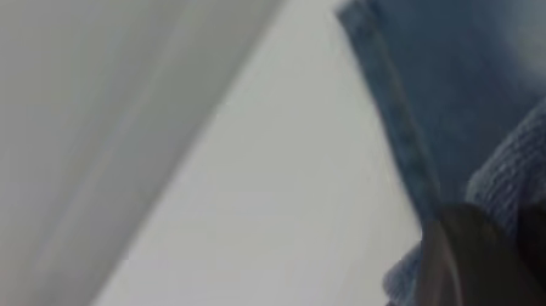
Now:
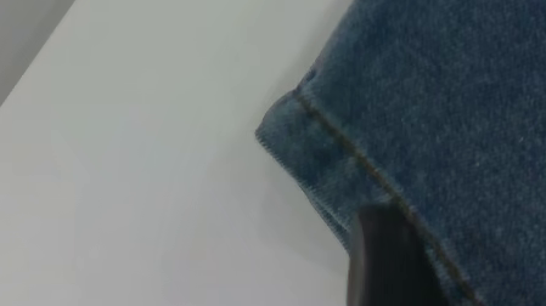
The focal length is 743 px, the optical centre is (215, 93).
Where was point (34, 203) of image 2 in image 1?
[220, 202]
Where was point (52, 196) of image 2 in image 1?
[232, 195]
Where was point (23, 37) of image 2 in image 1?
[202, 106]
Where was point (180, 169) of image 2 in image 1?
[315, 166]
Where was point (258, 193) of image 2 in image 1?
[364, 172]
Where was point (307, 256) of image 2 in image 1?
[396, 203]
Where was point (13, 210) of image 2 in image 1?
[207, 208]
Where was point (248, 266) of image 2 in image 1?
[361, 216]
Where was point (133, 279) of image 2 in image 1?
[288, 237]
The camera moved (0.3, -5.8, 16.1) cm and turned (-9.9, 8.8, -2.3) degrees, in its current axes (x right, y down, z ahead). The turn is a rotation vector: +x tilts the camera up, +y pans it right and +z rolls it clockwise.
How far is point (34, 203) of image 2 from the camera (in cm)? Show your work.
Same point in image 1: (220, 202)
Lens distortion: small
Without the rotation = (220, 202) rotated by (9.9, -8.8, 2.3) degrees = (104, 71)
Parallax in y = 71 − 203 = -132 px
Pixels from centre = 71 − 93 = -22 px
Depth = (focal length × move down − pixels from centre × move ahead) ÷ parallax = (743 × (-5.8) − (-22) × 16.1) ÷ (-132) = (-4309.4 − (-354.2)) ÷ (-132) = -3955.2 ÷ (-132) = 30.0 cm
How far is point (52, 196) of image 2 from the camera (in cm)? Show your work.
Same point in image 1: (232, 195)
Lens distortion: small
Without the rotation = (232, 195) rotated by (9.9, -8.8, 2.3) degrees = (116, 64)
Parallax in y = 64 − 196 = -132 px
Pixels from centre = 64 − 93 = -29 px
Depth = (focal length × move down − pixels from centre × move ahead) ÷ parallax = (743 × (-5.8) − (-29) × 16.1) ÷ (-132) = (-4309.4 − (-466.9)) ÷ (-132) = -3842.5 ÷ (-132) = 29.1 cm
